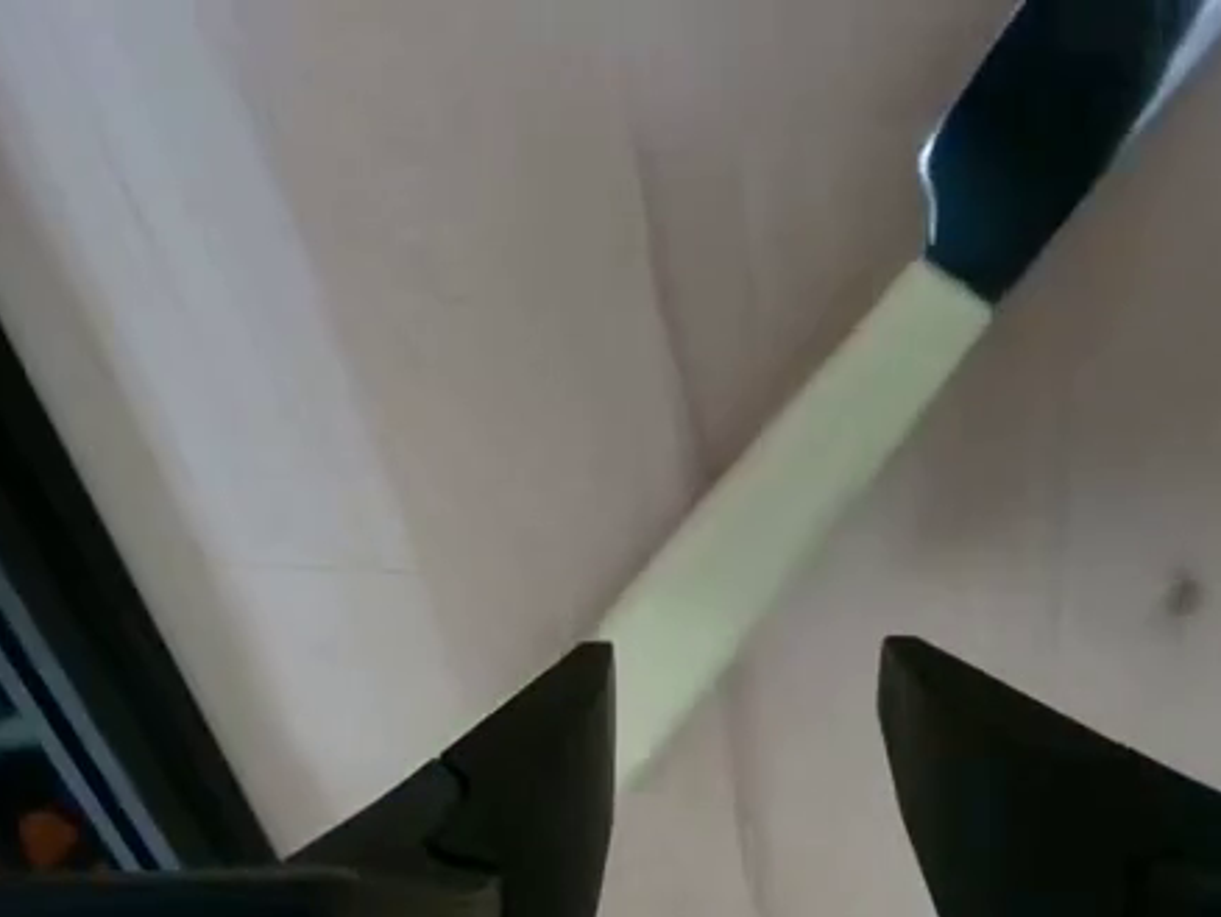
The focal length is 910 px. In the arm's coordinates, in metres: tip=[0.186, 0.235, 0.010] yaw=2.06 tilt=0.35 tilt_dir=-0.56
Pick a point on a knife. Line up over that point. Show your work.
Knife: pixel (846, 416)
Spot straight below the gripper: (763, 605)
Error right in the image ~ 0.008 m
Error up in the image ~ 0.028 m
Image right, in the arm's axes = (cos(yaw), sin(yaw)) = (cos(2.06), sin(2.06)) = (-0.470, 0.883)
Image up, in the arm's axes = (-sin(yaw), cos(yaw)) = (-0.883, -0.470)
Move = error right * image right + error up * image up = 0.008 * (-0.470, 0.883) + 0.028 * (-0.883, -0.470) = (-0.028, -0.006) m
Target = tip + move = (0.186, 0.235) + (-0.028, -0.006) = (0.158, 0.229) m
Distance to move = sqrt((-0.028)**2 + (-0.006)**2) = 0.029 m
Lined up before the move (within 0.02 m)? 0.029 >= 0.02, so no
